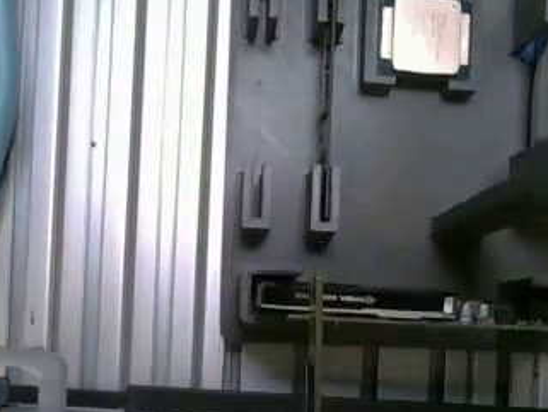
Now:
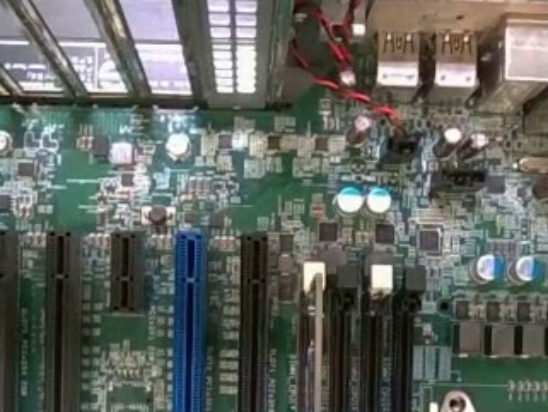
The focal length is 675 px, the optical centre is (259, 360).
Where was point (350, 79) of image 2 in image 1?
out of view
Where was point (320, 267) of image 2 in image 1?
out of view
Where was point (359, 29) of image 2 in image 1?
out of view
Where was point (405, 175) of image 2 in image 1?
out of view
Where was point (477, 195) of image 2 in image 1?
out of view
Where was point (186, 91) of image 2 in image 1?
out of view
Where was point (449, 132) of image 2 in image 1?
out of view
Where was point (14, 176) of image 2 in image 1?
out of view
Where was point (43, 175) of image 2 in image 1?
out of view
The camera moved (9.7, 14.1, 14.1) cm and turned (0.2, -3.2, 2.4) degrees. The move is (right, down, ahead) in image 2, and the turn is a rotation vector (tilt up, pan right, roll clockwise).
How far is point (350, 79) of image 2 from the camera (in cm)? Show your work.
Match in image 1: out of view, so can't triangulate
Estimated depth ≈ 20.8 cm
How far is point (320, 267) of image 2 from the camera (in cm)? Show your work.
Match in image 1: out of view, so can't triangulate
Estimated depth ≈ 20.4 cm
